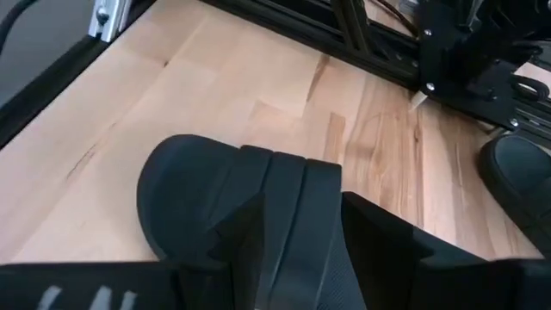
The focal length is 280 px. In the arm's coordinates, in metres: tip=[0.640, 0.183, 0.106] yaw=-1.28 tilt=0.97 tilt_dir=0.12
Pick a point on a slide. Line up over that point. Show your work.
Slide: at (287, 200)
Where the gripper would land: (280, 234)
Offset right in the image ≈ 0.004 m
Offset up in the image ≈ 0.020 m
Image right, in the arm's axes = (cos(yaw), sin(yaw)) = (cos(-1.28), sin(-1.28)) = (0.287, -0.958)
Image up, in the arm's axes = (-sin(yaw), cos(yaw)) = (0.958, 0.287)
Move = offset right * image right + offset up * image up = 0.004 * (0.287, -0.958) + 0.020 * (0.958, 0.287) = (0.020, 0.002) m
Target = tip + move = (0.640, 0.183) + (0.020, 0.002) = (0.660, 0.185) m
Distance to move = sqrt(0.020^2 + 0.002^2) = 0.02010 m
Lined up before moving (within 0.02 m)? 0.02010 >= 0.02, so no
